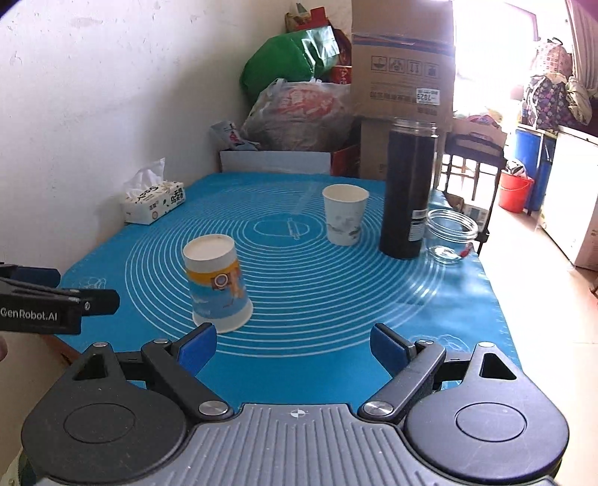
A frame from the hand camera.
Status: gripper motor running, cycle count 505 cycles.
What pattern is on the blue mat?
The blue mat has white concentric circles printed on it.

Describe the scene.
A black gripper faces a table covered with a blue mat, which holds a tissue box, a paper cup, a tall dark bottle, a glass jar and a container with an orange and blue label. Cardboard boxes and plastic bags are piled at the far end. A bright room with a red bucket is visible on the right.

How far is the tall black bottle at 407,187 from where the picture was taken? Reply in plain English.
Its depth is about 33.7 cm.

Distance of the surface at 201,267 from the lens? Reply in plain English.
About 24.4 cm from the camera.

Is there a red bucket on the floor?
Yes, a red bucket is on the floor in the background.

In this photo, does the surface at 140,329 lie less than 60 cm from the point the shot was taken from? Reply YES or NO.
YES.

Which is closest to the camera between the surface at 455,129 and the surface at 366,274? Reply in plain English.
The closer one is the surface at 366,274.

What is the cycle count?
505 cycles

